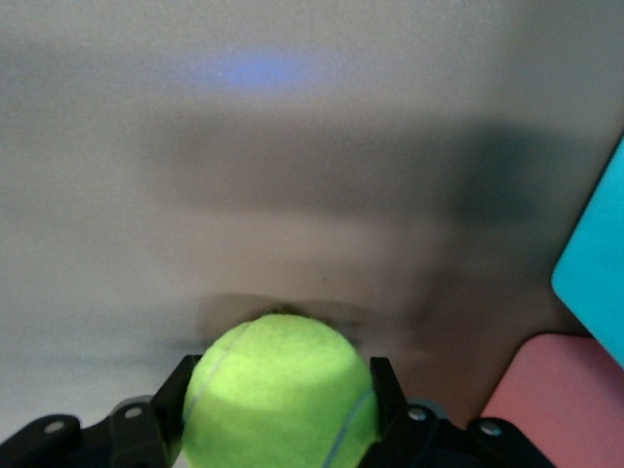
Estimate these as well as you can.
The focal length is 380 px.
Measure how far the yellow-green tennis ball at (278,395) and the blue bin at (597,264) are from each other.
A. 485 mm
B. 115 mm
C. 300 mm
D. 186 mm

B.

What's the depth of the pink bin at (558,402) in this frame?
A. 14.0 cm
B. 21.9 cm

A.

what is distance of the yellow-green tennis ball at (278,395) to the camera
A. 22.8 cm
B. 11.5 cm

B.

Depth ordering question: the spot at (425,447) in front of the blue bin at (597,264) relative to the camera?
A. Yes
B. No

A.

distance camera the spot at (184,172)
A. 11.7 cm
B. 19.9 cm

A.

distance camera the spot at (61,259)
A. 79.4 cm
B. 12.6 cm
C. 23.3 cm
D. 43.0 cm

B.

